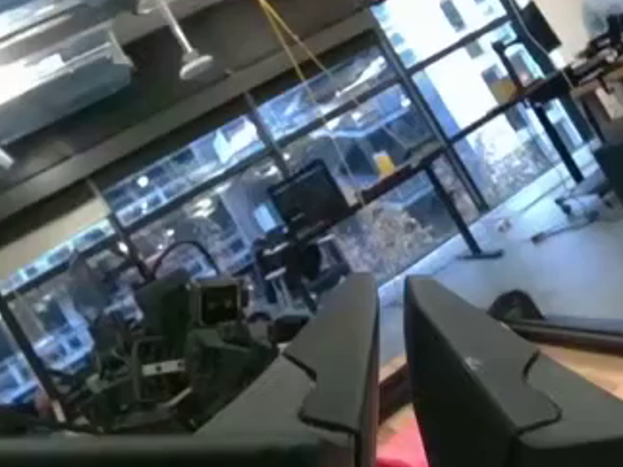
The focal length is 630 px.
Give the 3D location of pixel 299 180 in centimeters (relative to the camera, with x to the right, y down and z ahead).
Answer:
(-7.7, -38.7, 451.9)

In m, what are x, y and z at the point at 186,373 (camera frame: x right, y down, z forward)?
(-0.119, 0.133, 0.617)

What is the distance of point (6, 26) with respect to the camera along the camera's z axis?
3.188 metres

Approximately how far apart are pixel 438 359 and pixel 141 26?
4678 mm

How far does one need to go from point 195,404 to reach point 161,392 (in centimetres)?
3.4

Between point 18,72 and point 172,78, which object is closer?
point 18,72

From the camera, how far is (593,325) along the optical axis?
25.90 inches

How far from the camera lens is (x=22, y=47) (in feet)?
11.193

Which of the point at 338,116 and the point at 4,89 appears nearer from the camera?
the point at 4,89

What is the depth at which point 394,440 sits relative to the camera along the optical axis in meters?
0.675

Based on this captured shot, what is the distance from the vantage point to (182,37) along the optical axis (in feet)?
14.496

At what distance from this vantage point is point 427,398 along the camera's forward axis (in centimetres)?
9.4

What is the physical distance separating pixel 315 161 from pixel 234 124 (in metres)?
0.641

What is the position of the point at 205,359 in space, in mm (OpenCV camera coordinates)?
(-101, 120, 617)

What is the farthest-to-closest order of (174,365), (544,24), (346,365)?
(544,24) → (174,365) → (346,365)

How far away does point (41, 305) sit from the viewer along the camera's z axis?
4.313 m

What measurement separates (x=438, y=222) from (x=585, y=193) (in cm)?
106.7

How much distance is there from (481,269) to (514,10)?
1893 millimetres

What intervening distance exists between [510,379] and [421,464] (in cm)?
57.3

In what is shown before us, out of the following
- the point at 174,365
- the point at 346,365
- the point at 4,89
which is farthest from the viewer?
the point at 4,89

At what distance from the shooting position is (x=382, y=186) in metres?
4.631

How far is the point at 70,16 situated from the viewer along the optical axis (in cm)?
339.0

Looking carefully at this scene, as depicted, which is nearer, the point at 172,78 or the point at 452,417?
the point at 452,417
